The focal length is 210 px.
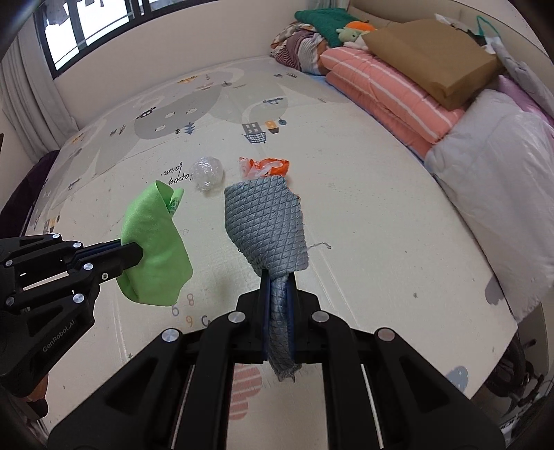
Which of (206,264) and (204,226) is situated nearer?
(206,264)

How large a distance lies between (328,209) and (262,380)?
1.064ft

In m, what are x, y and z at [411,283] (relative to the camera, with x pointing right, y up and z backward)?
(0.241, -0.109, -0.314)

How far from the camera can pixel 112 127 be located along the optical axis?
734 millimetres

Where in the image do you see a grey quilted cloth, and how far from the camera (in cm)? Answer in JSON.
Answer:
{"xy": [266, 225], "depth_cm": 11.6}

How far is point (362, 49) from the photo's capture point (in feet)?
1.845

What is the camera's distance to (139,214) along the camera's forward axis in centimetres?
12.9

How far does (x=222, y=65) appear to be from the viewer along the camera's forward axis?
101.2cm

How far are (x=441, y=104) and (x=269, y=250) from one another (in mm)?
579

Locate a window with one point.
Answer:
[86,24]

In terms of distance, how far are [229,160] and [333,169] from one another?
9.65 inches

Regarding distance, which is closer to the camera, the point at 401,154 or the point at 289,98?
the point at 401,154

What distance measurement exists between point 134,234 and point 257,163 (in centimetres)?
32.8

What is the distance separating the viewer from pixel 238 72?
2.915 feet

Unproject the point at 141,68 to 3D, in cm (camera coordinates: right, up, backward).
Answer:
(-84.0, 96.0, -85.9)

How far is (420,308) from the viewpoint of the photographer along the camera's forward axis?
0.943 feet

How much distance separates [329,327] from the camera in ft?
0.235

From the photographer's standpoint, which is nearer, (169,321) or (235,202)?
(235,202)

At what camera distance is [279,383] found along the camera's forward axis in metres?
0.249
